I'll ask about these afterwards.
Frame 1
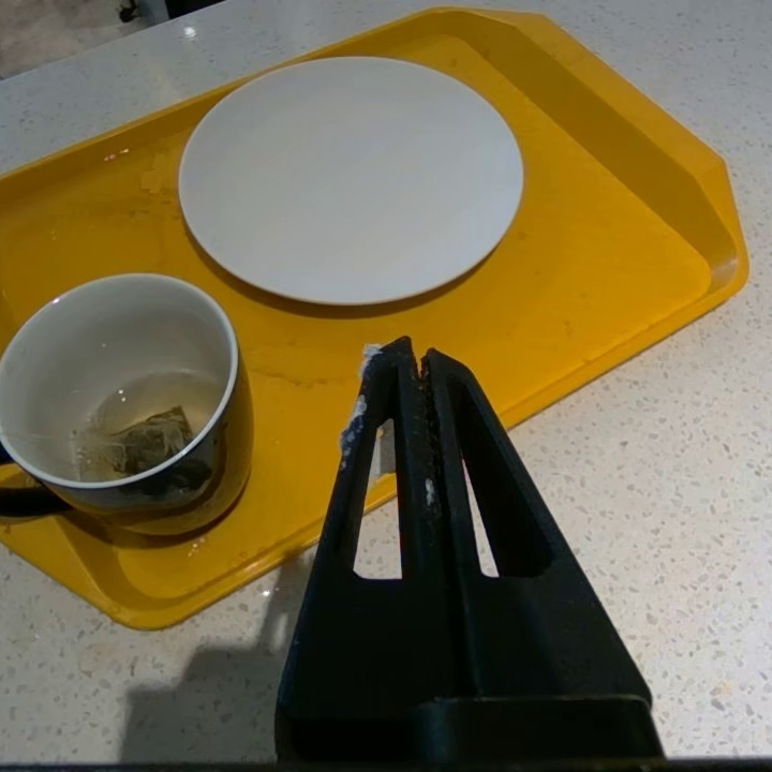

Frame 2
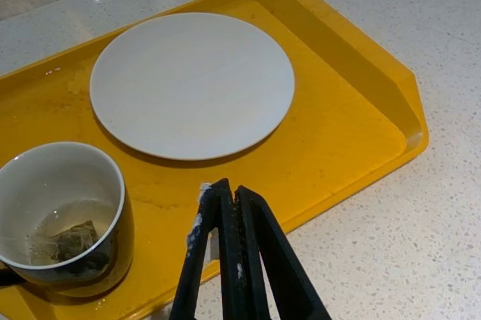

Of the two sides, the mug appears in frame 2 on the left.
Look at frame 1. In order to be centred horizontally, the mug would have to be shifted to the right.
